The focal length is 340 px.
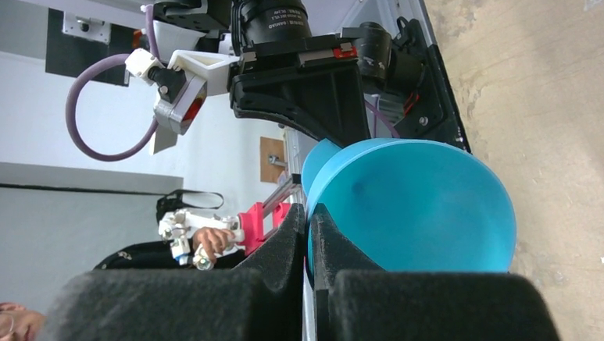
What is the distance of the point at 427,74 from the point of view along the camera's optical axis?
515mm

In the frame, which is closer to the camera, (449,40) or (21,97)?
(449,40)

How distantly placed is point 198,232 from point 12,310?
579 millimetres

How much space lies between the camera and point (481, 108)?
434 millimetres

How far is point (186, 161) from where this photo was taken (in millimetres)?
2764

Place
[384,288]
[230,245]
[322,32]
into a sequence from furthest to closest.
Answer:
1. [230,245]
2. [322,32]
3. [384,288]

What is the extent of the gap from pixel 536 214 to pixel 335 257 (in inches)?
14.53

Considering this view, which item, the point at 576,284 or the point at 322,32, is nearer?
the point at 576,284

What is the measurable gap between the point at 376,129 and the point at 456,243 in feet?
1.617

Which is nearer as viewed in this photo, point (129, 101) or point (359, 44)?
point (359, 44)

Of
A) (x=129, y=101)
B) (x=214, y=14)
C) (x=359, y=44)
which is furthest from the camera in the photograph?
(x=129, y=101)

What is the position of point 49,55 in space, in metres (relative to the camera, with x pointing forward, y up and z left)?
(1.020, 0.341, 0.748)

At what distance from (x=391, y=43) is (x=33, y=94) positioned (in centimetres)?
281.1

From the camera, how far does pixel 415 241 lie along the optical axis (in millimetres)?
165

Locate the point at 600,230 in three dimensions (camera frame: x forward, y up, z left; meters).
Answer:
(0.303, -0.056, -0.277)

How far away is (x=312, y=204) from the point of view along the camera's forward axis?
131 mm

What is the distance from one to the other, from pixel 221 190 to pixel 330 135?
261.1 centimetres

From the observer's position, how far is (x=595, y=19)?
32.2 centimetres

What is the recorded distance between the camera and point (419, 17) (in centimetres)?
55.4

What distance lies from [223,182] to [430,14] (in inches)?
96.93

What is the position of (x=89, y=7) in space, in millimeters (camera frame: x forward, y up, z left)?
(714, 340, 442)

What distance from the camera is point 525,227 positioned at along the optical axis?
36.7 centimetres

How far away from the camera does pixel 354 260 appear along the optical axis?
0.082 metres
